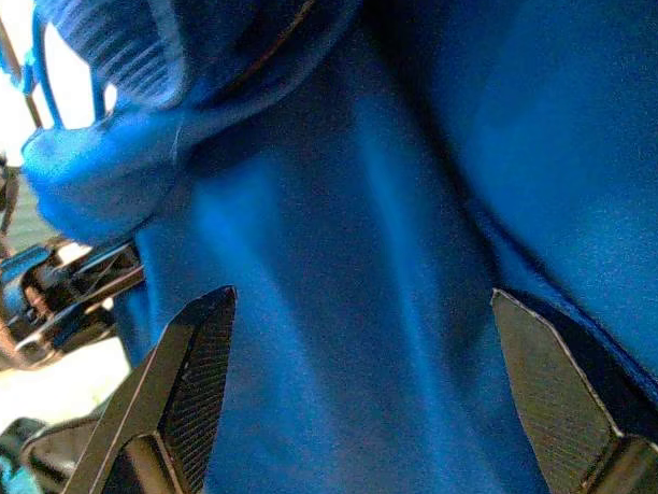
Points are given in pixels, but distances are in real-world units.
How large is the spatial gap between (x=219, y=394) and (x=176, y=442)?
0.022m

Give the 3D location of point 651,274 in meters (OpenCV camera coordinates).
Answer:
(0.066, 0.006, 0.088)

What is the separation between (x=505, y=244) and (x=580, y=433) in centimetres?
4.8

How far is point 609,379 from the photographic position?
75 mm

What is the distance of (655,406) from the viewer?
7.2 centimetres

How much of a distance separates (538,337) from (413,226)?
4.7 centimetres

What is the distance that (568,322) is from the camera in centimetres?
8.5

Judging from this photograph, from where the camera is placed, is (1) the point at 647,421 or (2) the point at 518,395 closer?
(1) the point at 647,421

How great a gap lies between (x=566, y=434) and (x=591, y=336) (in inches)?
0.74

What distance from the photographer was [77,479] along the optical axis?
0.062m

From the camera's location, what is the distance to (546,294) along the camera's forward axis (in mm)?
101

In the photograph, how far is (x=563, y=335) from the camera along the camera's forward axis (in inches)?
3.21

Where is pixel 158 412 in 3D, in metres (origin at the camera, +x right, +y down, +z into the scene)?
(-0.027, 0.026, 0.069)

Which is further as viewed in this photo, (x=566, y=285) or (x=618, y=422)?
(x=566, y=285)

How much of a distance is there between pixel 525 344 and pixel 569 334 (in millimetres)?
12

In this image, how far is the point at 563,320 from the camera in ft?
0.279

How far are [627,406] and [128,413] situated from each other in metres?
0.080

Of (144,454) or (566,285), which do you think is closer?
(144,454)

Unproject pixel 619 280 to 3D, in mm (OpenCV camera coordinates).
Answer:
(62, 7, 93)

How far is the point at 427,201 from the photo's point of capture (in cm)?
12.2

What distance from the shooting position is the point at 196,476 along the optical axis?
7.9 centimetres
